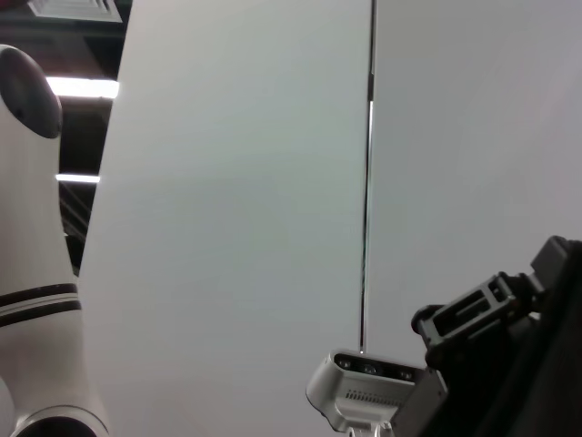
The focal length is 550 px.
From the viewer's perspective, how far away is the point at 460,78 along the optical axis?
778 millimetres

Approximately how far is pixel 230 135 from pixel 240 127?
18 mm

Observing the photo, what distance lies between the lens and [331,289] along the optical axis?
691 mm

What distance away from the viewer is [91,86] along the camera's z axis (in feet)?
7.916

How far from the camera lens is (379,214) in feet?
2.361

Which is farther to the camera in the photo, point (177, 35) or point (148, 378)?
point (177, 35)

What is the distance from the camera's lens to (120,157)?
0.751m

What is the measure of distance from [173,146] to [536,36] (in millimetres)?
542

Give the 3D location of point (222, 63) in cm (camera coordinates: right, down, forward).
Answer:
(-10.8, -22.5, 79.6)

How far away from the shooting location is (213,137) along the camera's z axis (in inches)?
29.89

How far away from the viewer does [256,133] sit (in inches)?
29.91

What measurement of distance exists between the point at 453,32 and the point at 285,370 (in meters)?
0.529

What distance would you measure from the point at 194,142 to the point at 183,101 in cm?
6.7

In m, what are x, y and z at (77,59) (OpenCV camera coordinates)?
(-0.971, -0.709, 2.461)

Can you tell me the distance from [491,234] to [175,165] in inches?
16.80

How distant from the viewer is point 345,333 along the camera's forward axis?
674mm

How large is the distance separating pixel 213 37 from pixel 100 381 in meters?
0.494

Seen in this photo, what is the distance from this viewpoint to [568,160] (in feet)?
2.452

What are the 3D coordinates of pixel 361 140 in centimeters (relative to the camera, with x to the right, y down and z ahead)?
(8.8, -10.8, 75.4)
